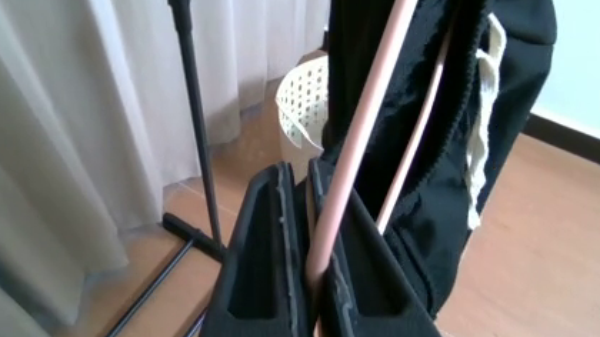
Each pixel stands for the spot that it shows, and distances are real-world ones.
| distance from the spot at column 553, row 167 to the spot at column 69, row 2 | 1.49 m |
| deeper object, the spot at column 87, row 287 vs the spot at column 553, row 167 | The spot at column 553, row 167 |
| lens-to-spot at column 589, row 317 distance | 1.24 m |
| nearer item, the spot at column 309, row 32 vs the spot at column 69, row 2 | The spot at column 69, row 2 |
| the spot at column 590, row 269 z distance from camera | 1.34 m |
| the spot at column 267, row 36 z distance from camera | 1.49 m |
